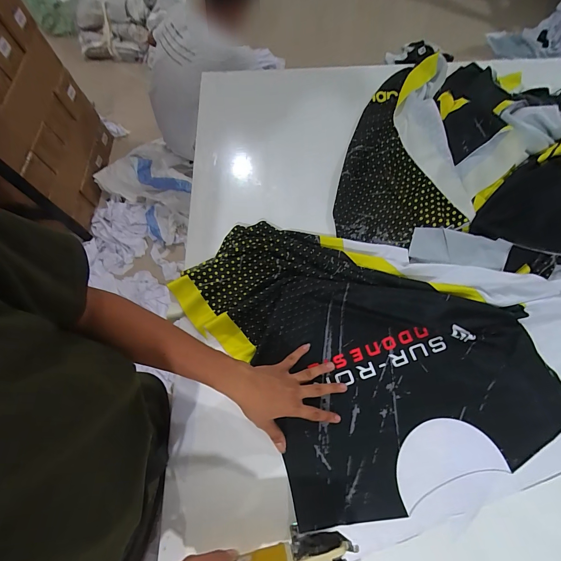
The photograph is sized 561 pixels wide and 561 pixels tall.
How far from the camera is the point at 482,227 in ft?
1.863

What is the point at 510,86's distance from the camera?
0.744m

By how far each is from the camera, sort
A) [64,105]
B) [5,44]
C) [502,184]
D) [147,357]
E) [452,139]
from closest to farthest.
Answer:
1. [147,357]
2. [502,184]
3. [452,139]
4. [5,44]
5. [64,105]

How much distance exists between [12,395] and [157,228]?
1.452 m

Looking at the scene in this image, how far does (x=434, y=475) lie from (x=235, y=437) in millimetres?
312

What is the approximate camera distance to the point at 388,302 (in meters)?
0.548

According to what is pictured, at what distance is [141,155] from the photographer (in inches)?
70.50

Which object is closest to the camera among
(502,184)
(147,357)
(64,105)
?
(147,357)

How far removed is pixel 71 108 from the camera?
4.907 feet

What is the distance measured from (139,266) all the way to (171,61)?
0.932 m

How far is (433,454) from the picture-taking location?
1.601ft

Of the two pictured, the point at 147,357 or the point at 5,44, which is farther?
the point at 5,44

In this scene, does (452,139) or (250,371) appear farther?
(452,139)

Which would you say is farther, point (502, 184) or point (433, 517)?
point (502, 184)

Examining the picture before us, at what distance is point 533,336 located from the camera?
1.795ft

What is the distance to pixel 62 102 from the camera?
4.780ft

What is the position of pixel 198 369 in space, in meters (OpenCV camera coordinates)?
(-0.110, 0.119, 0.421)

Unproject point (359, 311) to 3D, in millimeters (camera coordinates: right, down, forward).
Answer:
(140, 55, 557)

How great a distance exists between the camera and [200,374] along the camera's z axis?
422 mm

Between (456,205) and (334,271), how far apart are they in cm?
26.4

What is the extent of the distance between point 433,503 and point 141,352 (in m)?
0.475

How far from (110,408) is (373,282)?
0.429 meters

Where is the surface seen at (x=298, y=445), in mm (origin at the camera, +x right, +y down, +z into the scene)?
(28, 259, 492)
